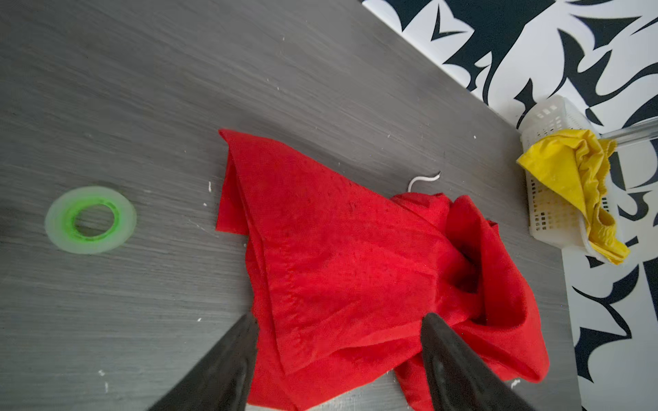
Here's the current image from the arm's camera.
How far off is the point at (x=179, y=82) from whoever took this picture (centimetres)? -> 24.3 centimetres
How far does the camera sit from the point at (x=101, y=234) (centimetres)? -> 18.9 centimetres
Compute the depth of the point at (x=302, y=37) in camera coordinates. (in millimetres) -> 334 millimetres
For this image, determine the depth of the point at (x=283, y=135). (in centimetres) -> 29.1 centimetres
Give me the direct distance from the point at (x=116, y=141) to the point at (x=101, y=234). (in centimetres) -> 7.9 centimetres
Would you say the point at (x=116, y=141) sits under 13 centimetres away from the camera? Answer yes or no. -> No
